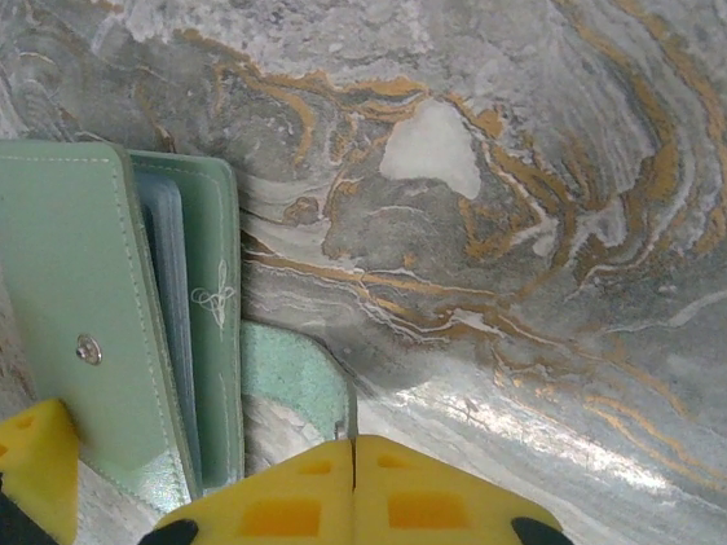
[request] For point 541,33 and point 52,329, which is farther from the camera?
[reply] Of point 541,33 and point 52,329, the more distant from the viewpoint is point 52,329.
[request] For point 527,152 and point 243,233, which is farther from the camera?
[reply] Of point 527,152 and point 243,233, the more distant from the viewpoint is point 243,233.
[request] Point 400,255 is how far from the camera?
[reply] The distance between the camera and point 400,255 comes out to 0.112 m.
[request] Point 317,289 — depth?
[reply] Point 317,289 has a depth from the camera of 0.123 m.
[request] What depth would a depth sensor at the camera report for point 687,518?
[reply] The distance between the camera and point 687,518 comes out to 0.104 m.
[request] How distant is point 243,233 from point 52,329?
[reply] distance from point 52,329 to point 243,233 is roughly 0.065 m
